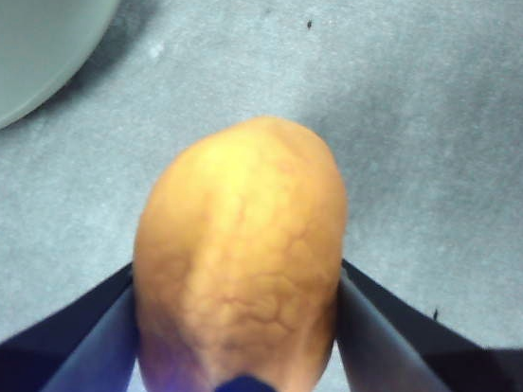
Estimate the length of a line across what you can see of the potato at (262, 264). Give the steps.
True span ≈ 5.0 cm
Opposite edges: (133, 264), (340, 264)
Span in the image = 340 − 133 = 207 px
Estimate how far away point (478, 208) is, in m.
0.22
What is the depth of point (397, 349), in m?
0.09
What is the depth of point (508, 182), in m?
0.22
